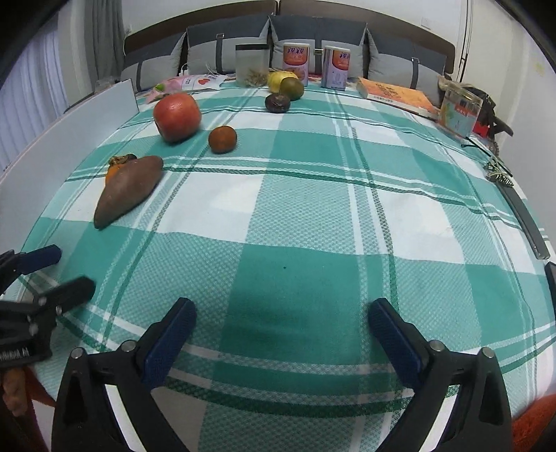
Input: Give me the range from the camera to the spot at pixel (352, 152).
Output: The distance between the camera and the spot at pixel (352, 152) comes out to 9 in.
Input: Verify: the spot at pixel (400, 282) has smaller depth from the camera than the spot at pixel (152, 87).
Output: Yes.
Input: Estimate depth: the spot at pixel (331, 299).
Output: The camera sees the spot at pixel (331, 299) at a depth of 5 in.
Input: Camera distance of the spot at pixel (189, 78)?
Output: The distance between the lens and the spot at pixel (189, 78) is 16 in.
Input: Find the depth of the spot at pixel (311, 330).
Output: The scene depth at the spot at pixel (311, 330) is 4 in.
Input: Length of the straight line joining the spot at pixel (189, 78) and the spot at pixel (400, 282)?
Output: From the spot at pixel (189, 78) to the spot at pixel (400, 282) it is 24 in.
Input: Taking 5 in as the threshold, is the spot at pixel (156, 355) beyond it from the camera?
Output: No.
Input: Estimate the true distance between the spot at pixel (331, 299) and the spot at pixel (156, 355).
Output: From the spot at pixel (331, 299) to the spot at pixel (156, 355) it is 4 in.
